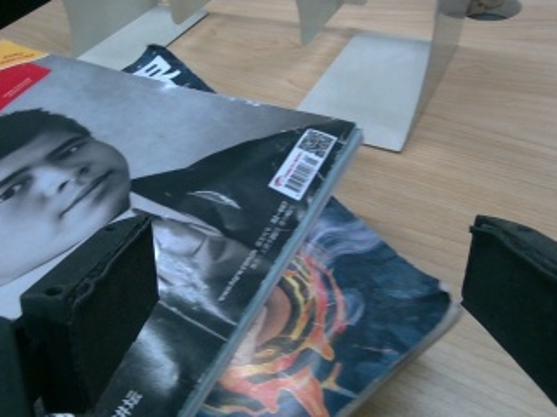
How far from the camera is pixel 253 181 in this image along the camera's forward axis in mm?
165

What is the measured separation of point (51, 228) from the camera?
0.545ft

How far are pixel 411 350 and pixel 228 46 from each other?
0.326 metres

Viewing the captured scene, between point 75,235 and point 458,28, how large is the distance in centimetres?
29.4

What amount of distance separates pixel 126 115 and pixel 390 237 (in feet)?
0.523

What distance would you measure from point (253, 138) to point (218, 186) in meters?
0.031

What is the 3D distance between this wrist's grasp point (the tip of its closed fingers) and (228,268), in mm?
41

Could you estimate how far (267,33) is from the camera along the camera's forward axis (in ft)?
1.190

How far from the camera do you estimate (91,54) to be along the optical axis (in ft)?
1.283

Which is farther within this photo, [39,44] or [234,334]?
[39,44]

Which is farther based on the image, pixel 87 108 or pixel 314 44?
pixel 314 44

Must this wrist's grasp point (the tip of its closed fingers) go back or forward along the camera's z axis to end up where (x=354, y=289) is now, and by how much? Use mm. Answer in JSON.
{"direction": "forward", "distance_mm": 21}

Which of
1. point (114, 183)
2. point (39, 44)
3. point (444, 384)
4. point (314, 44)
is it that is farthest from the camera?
point (39, 44)

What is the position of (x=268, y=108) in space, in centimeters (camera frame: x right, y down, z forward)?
(-0.5, -5.1, 19.2)

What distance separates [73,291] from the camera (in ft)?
0.203

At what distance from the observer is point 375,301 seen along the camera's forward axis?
0.130m

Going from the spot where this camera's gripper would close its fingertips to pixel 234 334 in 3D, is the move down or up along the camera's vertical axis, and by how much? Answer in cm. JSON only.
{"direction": "down", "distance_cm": 3.5}

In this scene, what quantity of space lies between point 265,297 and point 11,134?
0.184 meters

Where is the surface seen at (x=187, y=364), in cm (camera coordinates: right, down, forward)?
(-2.9, 4.9, 11.9)

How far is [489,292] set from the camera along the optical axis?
77 mm

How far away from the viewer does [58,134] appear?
0.679 ft

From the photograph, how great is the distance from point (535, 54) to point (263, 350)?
0.296m

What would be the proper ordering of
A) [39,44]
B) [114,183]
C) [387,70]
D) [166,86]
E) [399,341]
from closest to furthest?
[399,341] < [114,183] < [166,86] < [387,70] < [39,44]

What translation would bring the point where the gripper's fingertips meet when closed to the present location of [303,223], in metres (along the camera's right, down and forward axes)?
(0.002, -0.001, 0.038)

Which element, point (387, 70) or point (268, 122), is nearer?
point (268, 122)

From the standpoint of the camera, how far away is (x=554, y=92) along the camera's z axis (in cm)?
25.0

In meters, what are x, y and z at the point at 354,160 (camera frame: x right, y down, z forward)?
(0.048, -0.030, 0.240)
